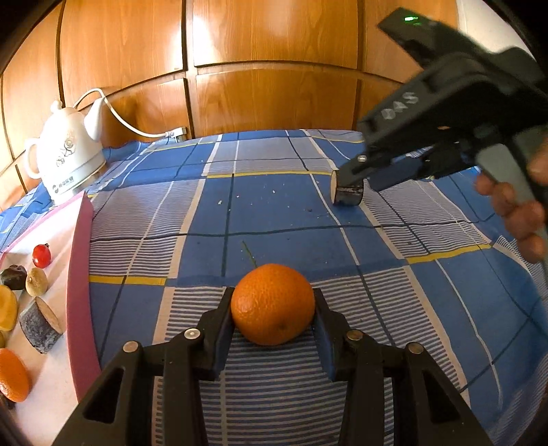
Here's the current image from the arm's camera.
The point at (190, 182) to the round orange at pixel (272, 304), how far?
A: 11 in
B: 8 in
B: 8 in
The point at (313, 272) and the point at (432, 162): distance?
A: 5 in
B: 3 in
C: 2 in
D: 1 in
A: 5 in
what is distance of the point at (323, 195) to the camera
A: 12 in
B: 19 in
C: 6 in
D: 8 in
D: 8 in
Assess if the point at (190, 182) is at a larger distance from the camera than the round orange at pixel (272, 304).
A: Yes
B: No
A: Yes
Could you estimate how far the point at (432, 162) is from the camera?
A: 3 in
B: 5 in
B: 5 in
